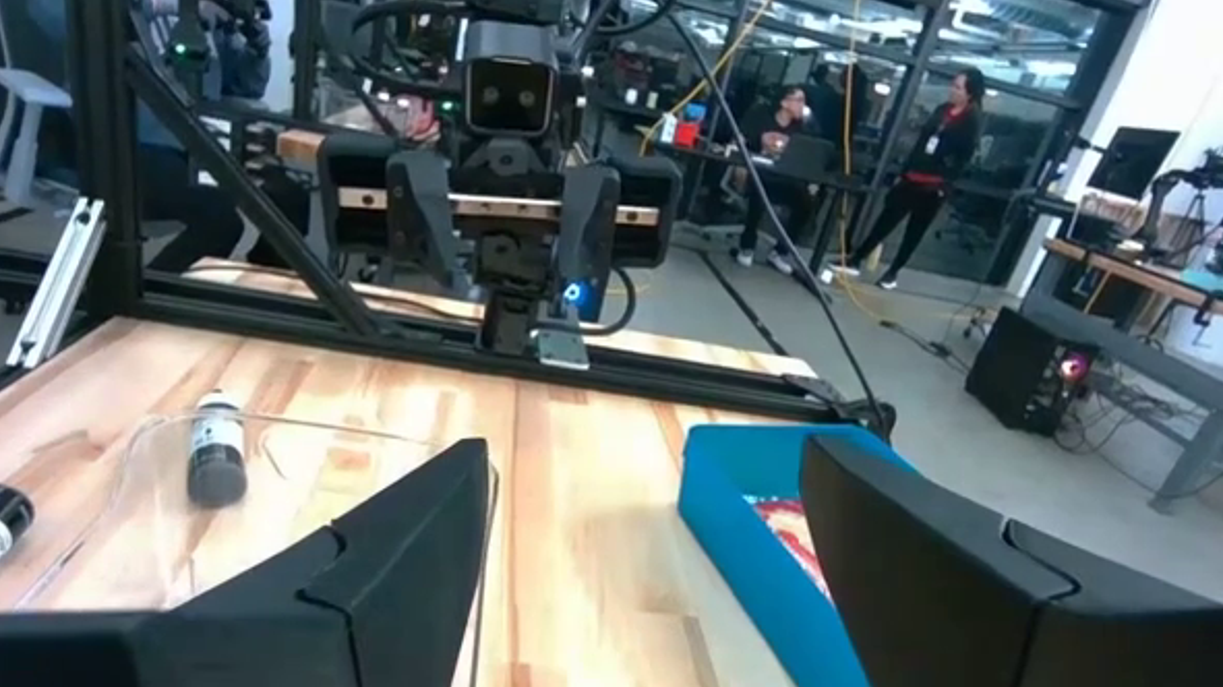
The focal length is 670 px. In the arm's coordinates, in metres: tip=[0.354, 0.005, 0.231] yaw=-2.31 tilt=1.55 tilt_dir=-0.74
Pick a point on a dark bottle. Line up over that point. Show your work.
Dark bottle: at (216, 466)
Going straight down, the gripper lands: below the image
Offset right in the image ≈ -0.216 m
Offset up in the image ≈ 0.263 m
Image right, in the arm's axes = (cos(yaw), sin(yaw)) = (cos(-2.31), sin(-2.31)) = (-0.674, -0.739)
Image up, in the arm's axes = (-sin(yaw), cos(yaw)) = (0.739, -0.674)
Move = offset right × image right + offset up × image up = -0.216 × (-0.674, -0.739) + 0.263 × (0.739, -0.674) = (0.340, -0.018) m
New position = tip + move = (0.354, 0.005) + (0.340, -0.018) = (0.694, -0.013) m
Distance to move = √(0.340² + (-0.018)²) = 0.340 m
Lined up to begin with (within 0.02 m)? 0.340 ≥ 0.02, so no
